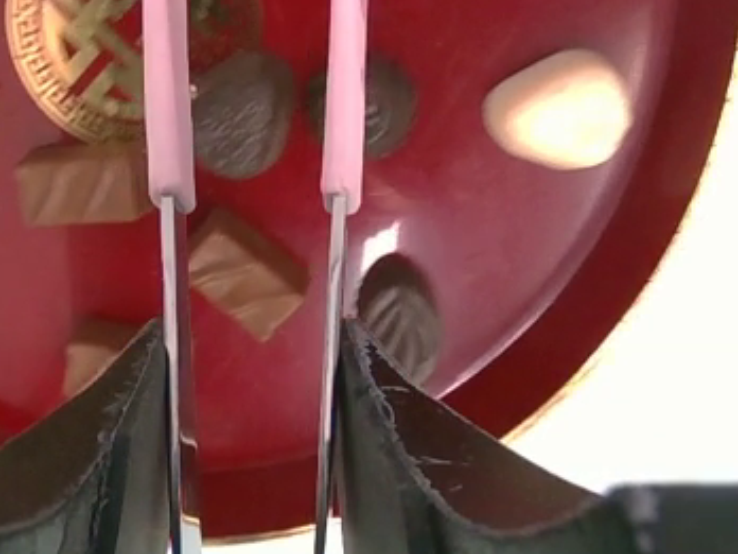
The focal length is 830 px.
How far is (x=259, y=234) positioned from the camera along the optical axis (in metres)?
0.24

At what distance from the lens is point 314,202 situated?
236mm

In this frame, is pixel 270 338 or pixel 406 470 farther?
pixel 270 338

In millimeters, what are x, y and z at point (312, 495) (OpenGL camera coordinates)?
(-17, -65, -251)

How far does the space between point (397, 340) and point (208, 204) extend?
0.07m

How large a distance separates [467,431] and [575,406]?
173 millimetres

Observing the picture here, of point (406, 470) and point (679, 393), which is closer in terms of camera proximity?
point (406, 470)

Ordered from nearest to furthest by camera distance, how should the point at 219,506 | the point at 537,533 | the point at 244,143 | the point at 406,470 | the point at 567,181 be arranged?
the point at 537,533 < the point at 406,470 < the point at 244,143 < the point at 567,181 < the point at 219,506

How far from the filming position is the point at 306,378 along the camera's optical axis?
25.4 centimetres

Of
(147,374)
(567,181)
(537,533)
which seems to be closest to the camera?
(537,533)

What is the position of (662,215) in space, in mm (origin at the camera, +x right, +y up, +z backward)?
(73, 16, -219)

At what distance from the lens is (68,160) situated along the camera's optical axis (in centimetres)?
21.6

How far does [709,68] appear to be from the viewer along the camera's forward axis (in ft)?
0.68

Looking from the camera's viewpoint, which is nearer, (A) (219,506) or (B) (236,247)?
(B) (236,247)

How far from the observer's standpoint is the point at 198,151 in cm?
21.2

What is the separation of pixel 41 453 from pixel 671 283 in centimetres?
20.2

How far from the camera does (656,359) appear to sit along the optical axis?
255 millimetres

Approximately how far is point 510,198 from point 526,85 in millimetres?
34

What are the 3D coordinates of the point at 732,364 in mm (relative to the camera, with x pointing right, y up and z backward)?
(104, -25, -255)

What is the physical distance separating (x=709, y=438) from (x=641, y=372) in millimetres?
30

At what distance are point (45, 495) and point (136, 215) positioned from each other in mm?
155

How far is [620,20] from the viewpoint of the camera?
21.7 cm

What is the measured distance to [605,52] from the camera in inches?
8.67
